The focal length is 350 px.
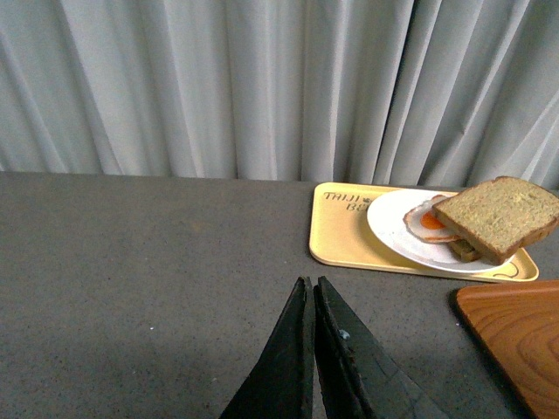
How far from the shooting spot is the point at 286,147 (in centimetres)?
68.2

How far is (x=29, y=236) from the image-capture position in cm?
54.1

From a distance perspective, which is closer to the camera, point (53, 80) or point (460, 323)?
point (460, 323)

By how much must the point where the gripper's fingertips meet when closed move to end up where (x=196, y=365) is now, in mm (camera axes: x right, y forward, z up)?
(-93, 247, -130)

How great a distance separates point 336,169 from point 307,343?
25.84 inches

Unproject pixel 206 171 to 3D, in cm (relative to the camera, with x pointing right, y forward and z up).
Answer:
(-14.9, 71.5, 8.8)

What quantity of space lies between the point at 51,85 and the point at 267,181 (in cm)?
43.2

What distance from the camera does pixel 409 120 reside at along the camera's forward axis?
61.3 centimetres

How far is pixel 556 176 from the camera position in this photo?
0.697 m

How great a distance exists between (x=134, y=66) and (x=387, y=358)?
2.183 ft

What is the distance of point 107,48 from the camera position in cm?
57.4

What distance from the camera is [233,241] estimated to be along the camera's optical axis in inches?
20.87

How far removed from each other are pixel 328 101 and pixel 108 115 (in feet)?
1.287

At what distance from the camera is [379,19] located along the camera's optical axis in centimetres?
52.6

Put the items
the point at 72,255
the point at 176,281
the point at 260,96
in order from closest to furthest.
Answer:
the point at 176,281
the point at 72,255
the point at 260,96

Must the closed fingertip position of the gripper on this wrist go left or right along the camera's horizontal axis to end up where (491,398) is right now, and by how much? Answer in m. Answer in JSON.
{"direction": "right", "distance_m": 0.190}

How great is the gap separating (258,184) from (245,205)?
88 millimetres

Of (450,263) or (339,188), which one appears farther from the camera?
(339,188)

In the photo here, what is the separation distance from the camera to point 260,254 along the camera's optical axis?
0.502 m

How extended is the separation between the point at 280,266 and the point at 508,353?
27.6cm

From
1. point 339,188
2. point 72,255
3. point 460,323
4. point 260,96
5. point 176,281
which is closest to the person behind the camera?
point 460,323

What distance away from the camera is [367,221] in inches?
22.30

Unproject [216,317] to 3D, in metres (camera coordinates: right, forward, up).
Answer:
(-0.073, 0.402, -0.119)

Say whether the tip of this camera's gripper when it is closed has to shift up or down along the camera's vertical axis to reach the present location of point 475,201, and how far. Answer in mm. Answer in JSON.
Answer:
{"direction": "up", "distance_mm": 40}

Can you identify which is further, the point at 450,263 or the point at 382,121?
the point at 382,121

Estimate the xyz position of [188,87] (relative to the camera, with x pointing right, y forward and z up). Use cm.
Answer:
(-15.8, 60.2, 22.0)

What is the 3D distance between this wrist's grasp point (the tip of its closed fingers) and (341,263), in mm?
379
